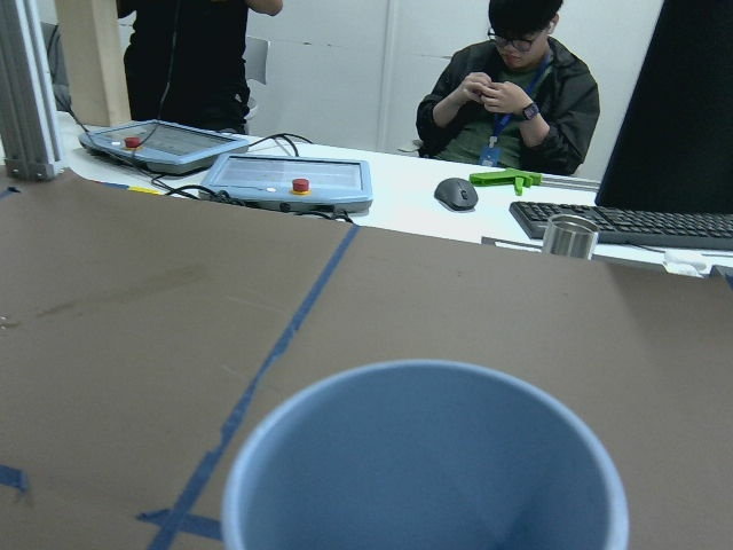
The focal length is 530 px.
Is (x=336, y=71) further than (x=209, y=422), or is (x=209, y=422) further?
(x=336, y=71)

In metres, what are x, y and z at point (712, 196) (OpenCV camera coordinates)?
(0.410, -0.091, 0.628)

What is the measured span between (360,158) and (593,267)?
0.74 metres

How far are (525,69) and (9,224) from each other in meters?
1.49

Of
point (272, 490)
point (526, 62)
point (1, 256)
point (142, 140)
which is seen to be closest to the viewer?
point (272, 490)

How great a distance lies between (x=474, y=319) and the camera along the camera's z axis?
454 mm

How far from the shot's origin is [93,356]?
36.9cm

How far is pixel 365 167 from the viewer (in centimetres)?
103.6

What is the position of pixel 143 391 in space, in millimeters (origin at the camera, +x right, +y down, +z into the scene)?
(-145, 76, 343)

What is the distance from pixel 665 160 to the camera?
1.948ft

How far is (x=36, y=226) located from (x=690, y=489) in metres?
0.60

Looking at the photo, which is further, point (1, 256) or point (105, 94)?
point (105, 94)

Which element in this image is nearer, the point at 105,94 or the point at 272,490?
the point at 272,490

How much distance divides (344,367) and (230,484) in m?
0.25

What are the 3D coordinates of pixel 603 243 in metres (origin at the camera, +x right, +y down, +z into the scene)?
(0.390, -0.049, 0.879)

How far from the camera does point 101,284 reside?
455 mm

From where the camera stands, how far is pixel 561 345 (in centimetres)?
42.9

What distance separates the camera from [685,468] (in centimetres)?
32.1

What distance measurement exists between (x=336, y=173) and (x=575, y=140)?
0.91 meters

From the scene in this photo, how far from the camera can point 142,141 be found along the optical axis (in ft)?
3.53

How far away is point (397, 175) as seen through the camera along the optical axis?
1117 millimetres

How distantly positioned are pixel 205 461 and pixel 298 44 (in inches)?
92.63

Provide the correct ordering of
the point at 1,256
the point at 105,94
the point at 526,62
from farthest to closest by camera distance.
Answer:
1. the point at 526,62
2. the point at 105,94
3. the point at 1,256
